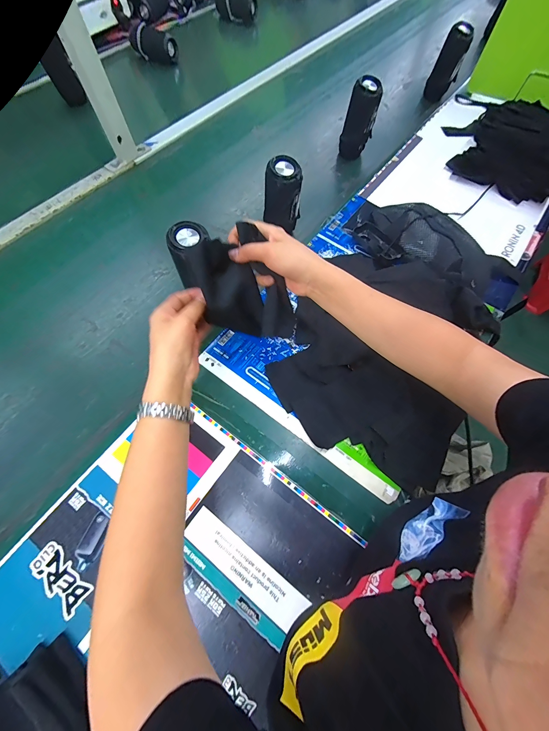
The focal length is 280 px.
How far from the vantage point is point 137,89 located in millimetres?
993

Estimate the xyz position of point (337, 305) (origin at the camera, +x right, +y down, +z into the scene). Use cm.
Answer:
(8.2, -7.8, 36.8)

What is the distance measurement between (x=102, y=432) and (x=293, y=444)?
0.961ft

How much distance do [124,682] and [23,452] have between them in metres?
0.38

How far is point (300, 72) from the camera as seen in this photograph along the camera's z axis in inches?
34.06

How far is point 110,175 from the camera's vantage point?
0.67 meters

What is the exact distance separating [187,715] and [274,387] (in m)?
0.34

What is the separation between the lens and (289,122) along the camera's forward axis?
0.78 meters

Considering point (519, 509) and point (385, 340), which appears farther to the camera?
point (385, 340)

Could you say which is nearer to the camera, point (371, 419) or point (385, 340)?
point (385, 340)

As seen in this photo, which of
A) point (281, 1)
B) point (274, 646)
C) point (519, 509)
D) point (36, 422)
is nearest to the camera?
point (519, 509)

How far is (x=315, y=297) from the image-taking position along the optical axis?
1.235 ft

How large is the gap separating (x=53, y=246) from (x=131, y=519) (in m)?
0.59

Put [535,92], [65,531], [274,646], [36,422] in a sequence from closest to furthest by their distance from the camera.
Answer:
[274,646] → [65,531] → [36,422] → [535,92]

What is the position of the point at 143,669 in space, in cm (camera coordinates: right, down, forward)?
(-8.6, 19.9, 18.7)

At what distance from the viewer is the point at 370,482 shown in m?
0.40

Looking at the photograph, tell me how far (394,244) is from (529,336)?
1.32 metres

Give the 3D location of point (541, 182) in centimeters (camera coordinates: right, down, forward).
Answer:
(57.9, -39.7, 60.5)

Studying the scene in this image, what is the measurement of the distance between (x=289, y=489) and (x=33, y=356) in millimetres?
483

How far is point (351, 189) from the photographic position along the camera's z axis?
0.68 meters

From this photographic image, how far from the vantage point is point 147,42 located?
828 mm

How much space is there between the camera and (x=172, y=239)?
0.41 metres
